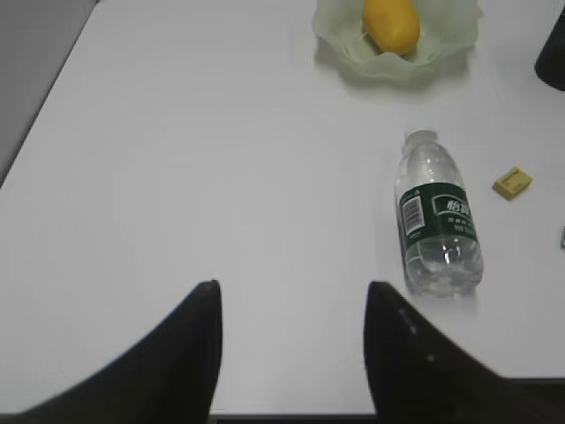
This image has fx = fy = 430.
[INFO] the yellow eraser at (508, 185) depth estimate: 17.2 inches
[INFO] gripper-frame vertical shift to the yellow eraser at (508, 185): 2.8 inches down
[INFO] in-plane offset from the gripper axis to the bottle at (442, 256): 4.9 inches to the right / 3.7 inches down
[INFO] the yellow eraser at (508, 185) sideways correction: 8.7 inches to the right
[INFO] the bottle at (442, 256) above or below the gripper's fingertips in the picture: above
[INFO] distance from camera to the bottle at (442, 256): 13.7 inches
